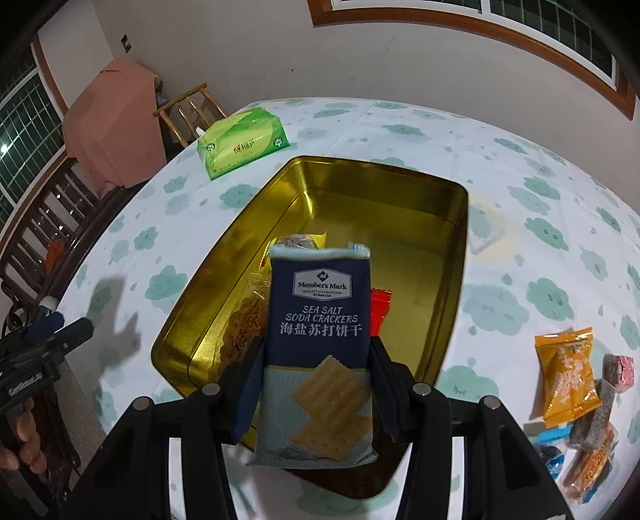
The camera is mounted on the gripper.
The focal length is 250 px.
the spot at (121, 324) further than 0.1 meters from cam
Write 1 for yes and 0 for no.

1

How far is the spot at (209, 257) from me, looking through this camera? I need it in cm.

17.9 centimeters

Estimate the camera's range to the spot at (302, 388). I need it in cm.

9.8 centimeters

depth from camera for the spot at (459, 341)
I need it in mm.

156 millimeters

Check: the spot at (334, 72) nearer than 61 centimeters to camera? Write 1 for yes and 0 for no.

0

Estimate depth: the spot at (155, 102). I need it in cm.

123.6 centimeters

